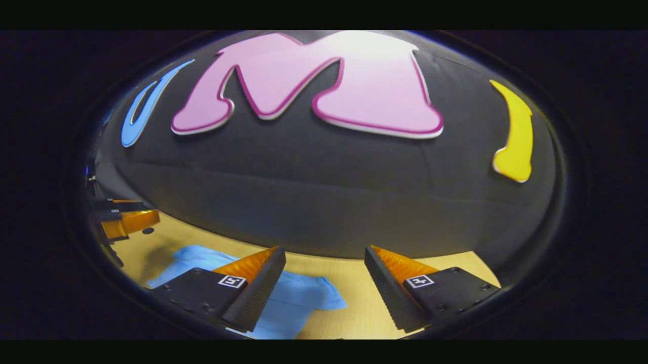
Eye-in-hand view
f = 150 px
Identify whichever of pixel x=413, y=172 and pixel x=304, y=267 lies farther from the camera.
pixel x=304, y=267
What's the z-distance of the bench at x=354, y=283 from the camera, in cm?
25.6 cm
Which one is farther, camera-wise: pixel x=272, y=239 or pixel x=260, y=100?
pixel x=272, y=239
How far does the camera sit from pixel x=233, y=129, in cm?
15.6 cm
